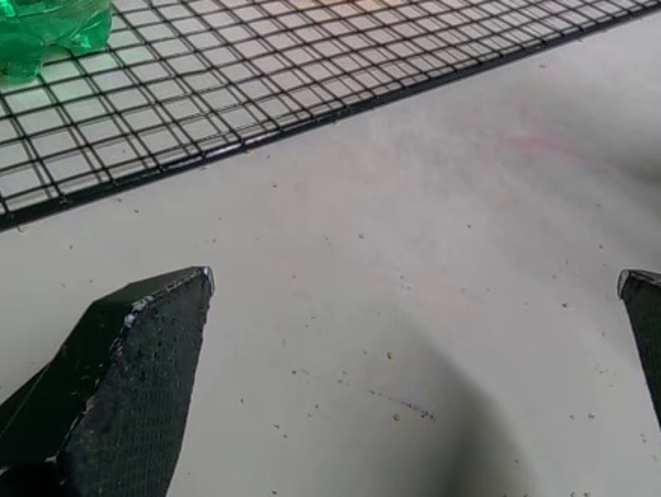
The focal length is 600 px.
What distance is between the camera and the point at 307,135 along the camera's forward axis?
17.9 cm

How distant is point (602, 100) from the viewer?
20.7 cm

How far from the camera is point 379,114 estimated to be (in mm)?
190

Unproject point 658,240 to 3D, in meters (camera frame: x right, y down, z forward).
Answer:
(0.091, -0.002, 0.160)

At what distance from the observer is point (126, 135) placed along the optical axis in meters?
0.171

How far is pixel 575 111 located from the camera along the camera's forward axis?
201 millimetres

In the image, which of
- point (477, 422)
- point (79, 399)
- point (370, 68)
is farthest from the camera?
point (370, 68)

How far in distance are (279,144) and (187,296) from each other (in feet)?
0.301

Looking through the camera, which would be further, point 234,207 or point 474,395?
point 234,207

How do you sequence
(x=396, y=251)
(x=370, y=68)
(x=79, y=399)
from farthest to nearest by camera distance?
(x=370, y=68) > (x=396, y=251) > (x=79, y=399)

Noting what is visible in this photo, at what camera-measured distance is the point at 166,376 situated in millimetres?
82

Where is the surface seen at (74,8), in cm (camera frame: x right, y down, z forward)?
(-7.6, -7.2, 18.0)

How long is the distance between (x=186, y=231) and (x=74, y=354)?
82mm

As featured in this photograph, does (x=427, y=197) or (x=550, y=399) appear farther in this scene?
(x=427, y=197)

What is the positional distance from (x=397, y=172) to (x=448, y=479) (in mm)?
89

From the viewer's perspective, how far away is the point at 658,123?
201 mm

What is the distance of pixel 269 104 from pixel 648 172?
12.1 centimetres

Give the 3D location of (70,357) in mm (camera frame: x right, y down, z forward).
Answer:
(-29, 12, 68)

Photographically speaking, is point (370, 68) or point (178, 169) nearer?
point (178, 169)

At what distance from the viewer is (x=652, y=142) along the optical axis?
19.2 centimetres

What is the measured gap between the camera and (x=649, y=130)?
0.645 feet

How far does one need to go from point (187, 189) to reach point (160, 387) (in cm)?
8.7

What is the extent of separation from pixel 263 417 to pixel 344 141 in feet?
0.299
